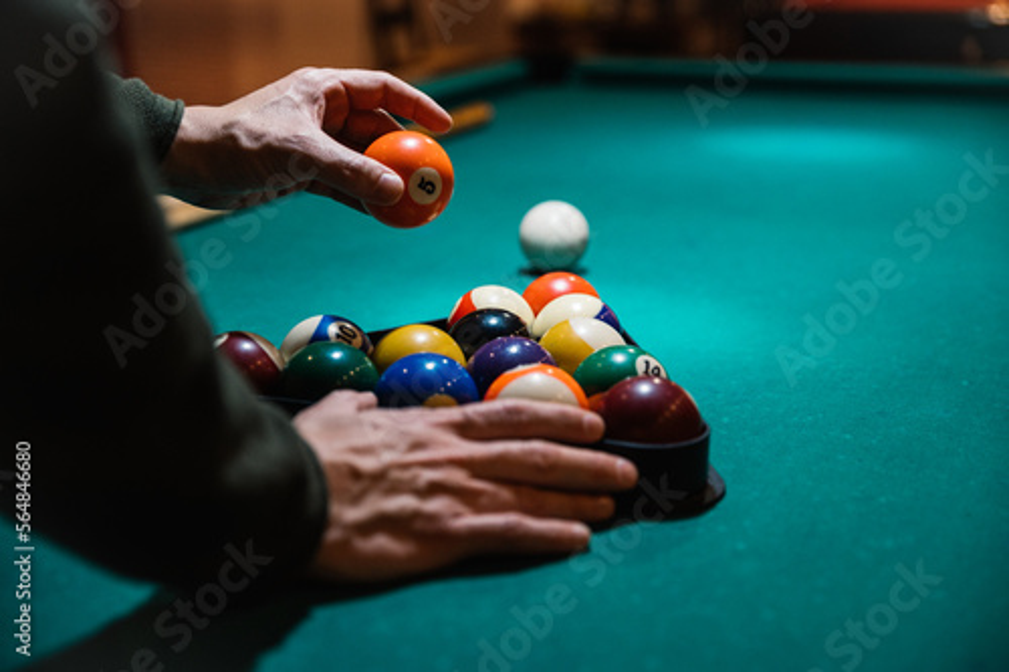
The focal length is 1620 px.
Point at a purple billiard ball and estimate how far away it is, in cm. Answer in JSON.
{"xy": [503, 358], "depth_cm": 93.2}
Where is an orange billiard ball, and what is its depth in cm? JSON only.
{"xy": [416, 178], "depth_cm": 102.7}
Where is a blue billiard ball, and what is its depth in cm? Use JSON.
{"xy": [426, 382], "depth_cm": 89.5}
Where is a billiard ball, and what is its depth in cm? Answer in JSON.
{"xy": [648, 412], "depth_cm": 85.0}
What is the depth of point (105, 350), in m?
0.713
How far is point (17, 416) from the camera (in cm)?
71.5
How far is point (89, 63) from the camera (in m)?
0.693
